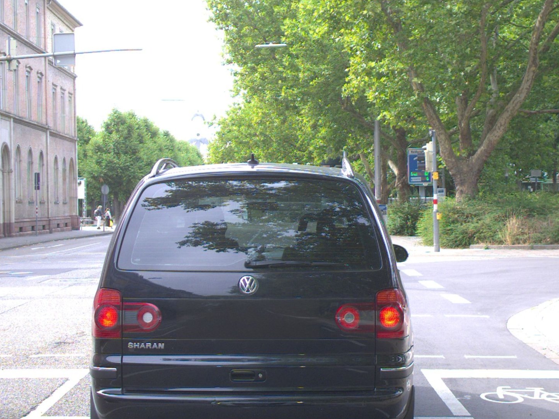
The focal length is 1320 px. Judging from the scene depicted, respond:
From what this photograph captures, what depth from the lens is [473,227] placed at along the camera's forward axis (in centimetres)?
3894

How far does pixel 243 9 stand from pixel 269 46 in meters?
2.46

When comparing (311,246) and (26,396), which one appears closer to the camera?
(311,246)

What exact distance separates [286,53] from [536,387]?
49190 millimetres

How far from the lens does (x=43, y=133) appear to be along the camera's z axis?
6966 cm

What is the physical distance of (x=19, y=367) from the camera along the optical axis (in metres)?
12.1

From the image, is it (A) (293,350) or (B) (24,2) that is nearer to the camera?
(A) (293,350)

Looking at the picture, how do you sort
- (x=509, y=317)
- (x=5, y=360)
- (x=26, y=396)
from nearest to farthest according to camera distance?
(x=26, y=396), (x=5, y=360), (x=509, y=317)

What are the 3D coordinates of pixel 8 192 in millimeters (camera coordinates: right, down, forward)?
(-12583, -807, 61454)

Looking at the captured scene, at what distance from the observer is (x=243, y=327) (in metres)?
6.47

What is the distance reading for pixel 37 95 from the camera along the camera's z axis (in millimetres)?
68450

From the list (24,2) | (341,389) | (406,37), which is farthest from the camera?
(24,2)

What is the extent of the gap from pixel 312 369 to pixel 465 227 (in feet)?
109

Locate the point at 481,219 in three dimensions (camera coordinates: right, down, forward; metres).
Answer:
(6.04, 0.29, 39.43)

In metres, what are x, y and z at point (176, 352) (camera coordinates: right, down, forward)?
(-0.51, 0.70, 6.49)

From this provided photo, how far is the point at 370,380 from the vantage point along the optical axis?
21.4 ft

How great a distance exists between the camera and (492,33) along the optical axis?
41293mm

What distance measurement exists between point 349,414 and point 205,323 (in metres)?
0.82

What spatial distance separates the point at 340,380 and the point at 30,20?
6284 cm

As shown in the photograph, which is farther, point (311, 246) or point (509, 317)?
point (509, 317)

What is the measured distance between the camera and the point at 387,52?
4319 centimetres

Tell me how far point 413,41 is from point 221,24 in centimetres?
2199

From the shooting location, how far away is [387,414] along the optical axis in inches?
252
